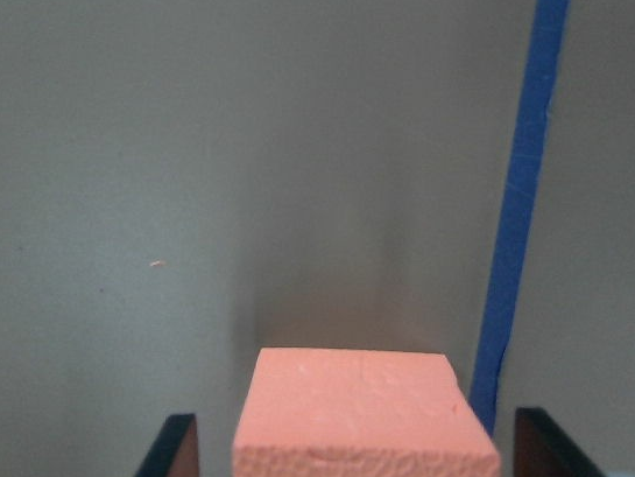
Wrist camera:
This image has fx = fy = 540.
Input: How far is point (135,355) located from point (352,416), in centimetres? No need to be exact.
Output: 9 cm
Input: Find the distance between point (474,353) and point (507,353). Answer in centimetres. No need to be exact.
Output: 1 cm
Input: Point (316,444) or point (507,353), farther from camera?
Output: point (507,353)
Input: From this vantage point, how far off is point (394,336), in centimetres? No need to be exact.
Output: 18 cm
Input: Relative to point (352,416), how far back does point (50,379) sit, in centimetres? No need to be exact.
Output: 5 cm
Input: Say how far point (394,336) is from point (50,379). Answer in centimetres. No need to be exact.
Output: 12 cm
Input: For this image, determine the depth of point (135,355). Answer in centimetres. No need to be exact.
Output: 18 cm
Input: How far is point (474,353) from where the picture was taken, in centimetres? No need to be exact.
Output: 18 cm
